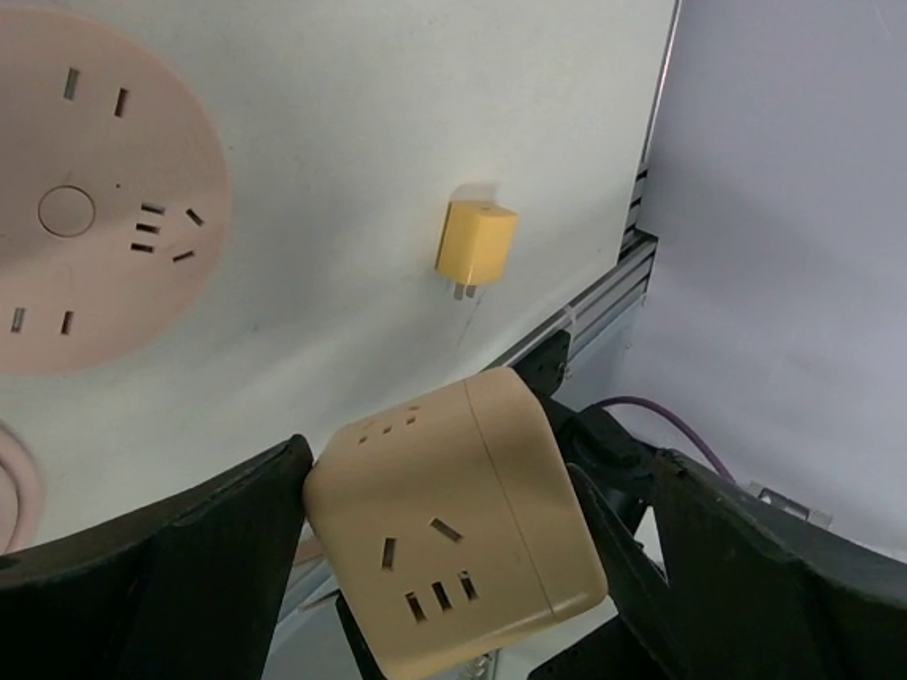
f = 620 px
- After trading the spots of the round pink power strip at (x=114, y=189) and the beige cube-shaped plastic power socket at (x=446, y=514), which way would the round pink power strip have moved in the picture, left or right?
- Right
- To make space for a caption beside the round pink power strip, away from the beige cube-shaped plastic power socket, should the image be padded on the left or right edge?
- Left
